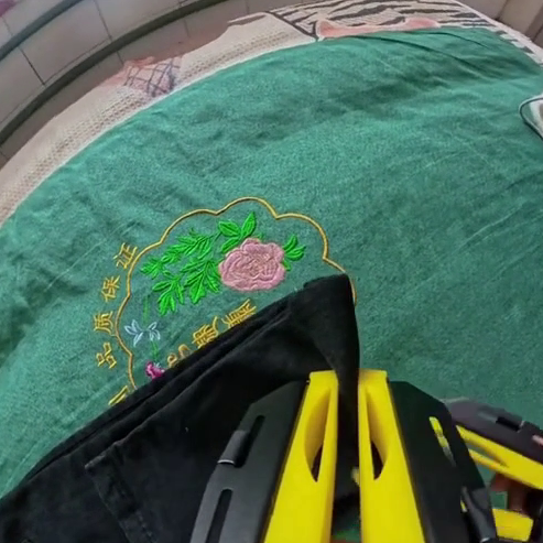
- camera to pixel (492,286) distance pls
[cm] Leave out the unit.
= 34.8
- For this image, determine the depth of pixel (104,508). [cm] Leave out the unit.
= 29.8
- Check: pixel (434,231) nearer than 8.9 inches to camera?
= no
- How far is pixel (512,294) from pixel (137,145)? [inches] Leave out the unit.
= 24.4
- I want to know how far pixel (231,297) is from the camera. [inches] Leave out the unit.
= 15.5
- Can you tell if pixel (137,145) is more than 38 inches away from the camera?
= no
